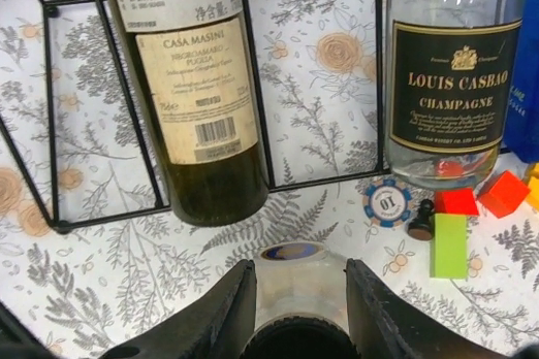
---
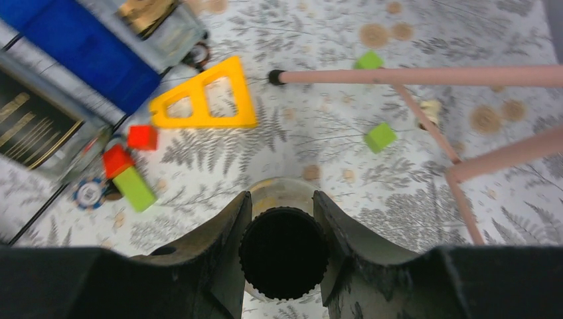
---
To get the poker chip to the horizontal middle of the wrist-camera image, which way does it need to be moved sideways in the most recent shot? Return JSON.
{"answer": "right"}

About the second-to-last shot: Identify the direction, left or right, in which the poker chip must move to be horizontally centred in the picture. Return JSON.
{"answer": "left"}

